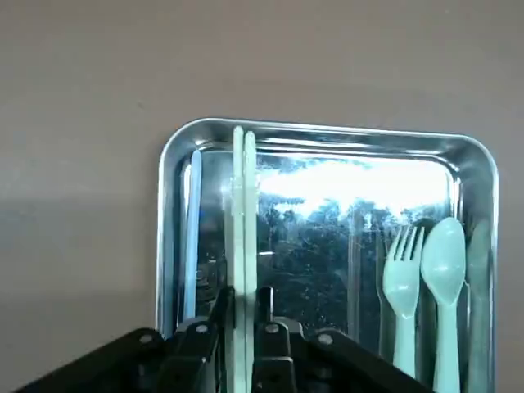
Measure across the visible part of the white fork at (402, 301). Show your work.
Real span: about 2.0 cm
Endpoints: (387, 300), (417, 302)
Apparent span = sqrt((417 - 387)^2 + (302 - 300)^2) = 30 px
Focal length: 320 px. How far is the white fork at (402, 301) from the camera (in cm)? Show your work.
Depth = focal length * real span / apparent span = 320 * 2.0 / 30 = 21.3 cm
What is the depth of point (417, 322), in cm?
20.8
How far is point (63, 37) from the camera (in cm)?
17.8
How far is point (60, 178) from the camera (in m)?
0.177
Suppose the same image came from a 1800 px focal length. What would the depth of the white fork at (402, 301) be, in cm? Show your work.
Depth = focal length * real span / apparent span = 1800 * 2.0 / 30 = 120.0 cm
